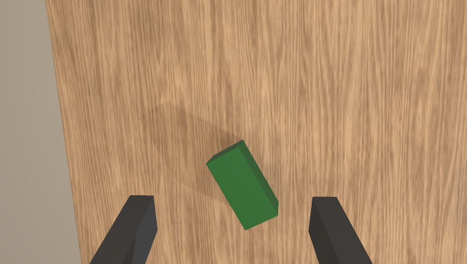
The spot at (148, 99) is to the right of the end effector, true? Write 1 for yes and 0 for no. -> 0
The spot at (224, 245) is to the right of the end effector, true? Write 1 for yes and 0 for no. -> 0
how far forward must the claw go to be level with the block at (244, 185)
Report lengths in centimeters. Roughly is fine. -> about 10cm
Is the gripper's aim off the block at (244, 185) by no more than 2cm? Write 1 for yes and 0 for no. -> 0
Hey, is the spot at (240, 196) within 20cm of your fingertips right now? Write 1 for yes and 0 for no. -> 1
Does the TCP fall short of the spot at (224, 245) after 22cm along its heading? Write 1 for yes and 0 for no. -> 0
